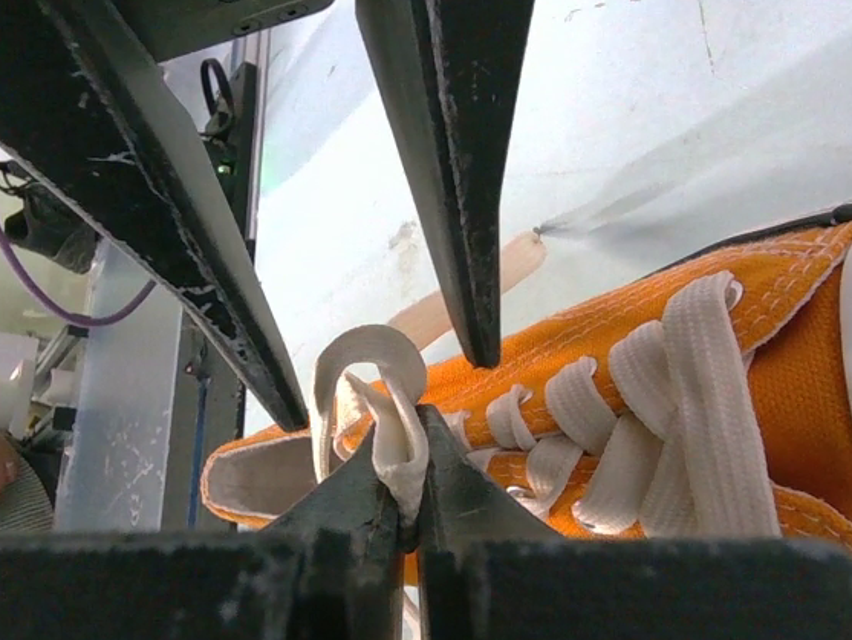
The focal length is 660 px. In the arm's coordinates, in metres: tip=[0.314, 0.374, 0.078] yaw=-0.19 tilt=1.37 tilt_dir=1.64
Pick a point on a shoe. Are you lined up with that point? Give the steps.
Shoe: pixel (790, 392)
Spot straight below the gripper: (407, 415)
Gap right in the image ≈ 0.072 m
Gap up in the image ≈ -0.007 m, ignoring height (the point only appears above the landing spot because of the viewpoint)
Image right, in the arm's axes = (cos(yaw), sin(yaw)) = (cos(-0.19), sin(-0.19)) = (0.982, -0.189)
Image up, in the arm's axes = (-sin(yaw), cos(yaw)) = (0.189, 0.982)
Move = gap right × image right + gap up × image up = 0.072 × (0.982, -0.189) + (-0.007) × (0.189, 0.982) = (0.069, -0.020) m
New position = tip + move = (0.314, 0.374) + (0.069, -0.020) = (0.383, 0.354) m
Length of the move = √(0.069² + (-0.020)²) = 0.072 m
Lined up (within 0.02 m)? 0.072 ≥ 0.02, so no
